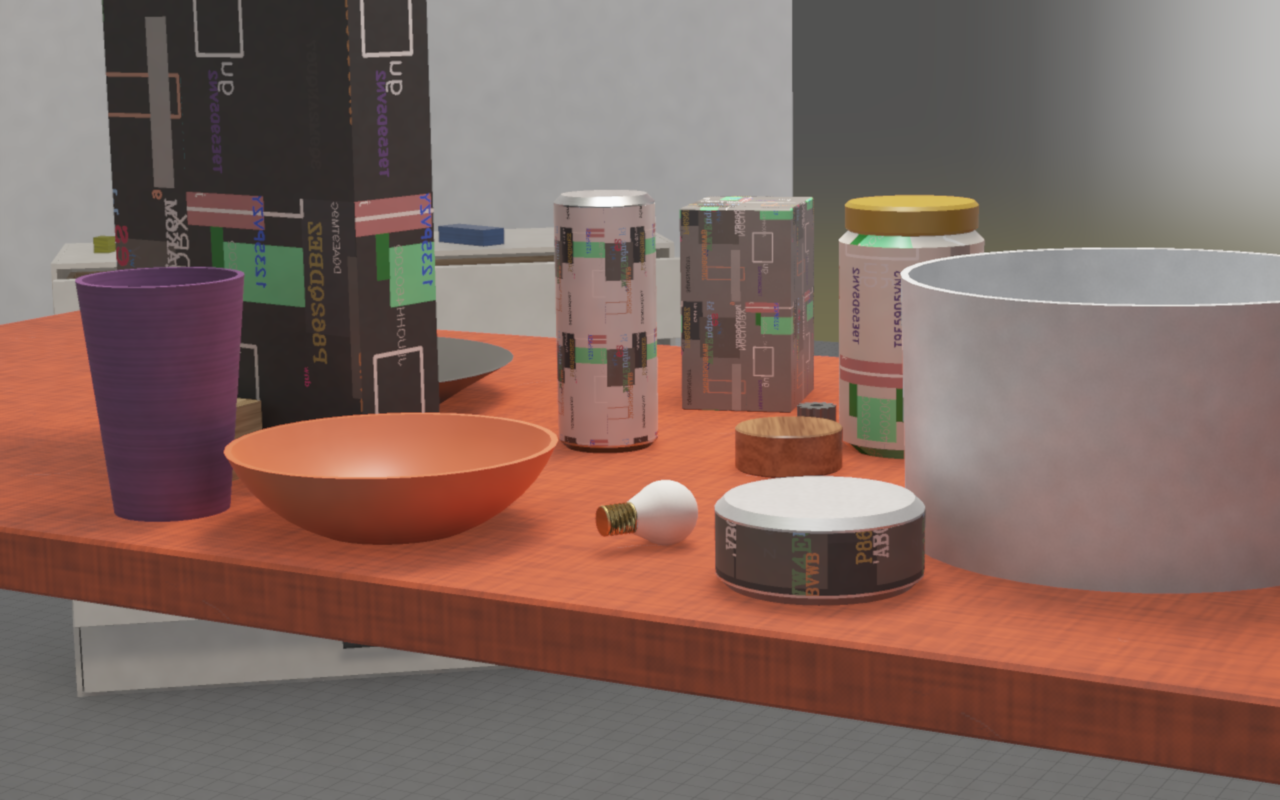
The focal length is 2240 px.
Operator: What's the cup's width? Roughly is fine. Tell me briefly.
Robot: 64 mm or so.
Operator: From end to end, how long is the can at [606, 320]? Roughly is fine. Answer in a sentence.
Robot: I'd put the can at [606, 320] at 137 mm.
Operator: Is the can at [606, 320] more than 100 mm wide, edge to edge? (Y/N)
Robot: N
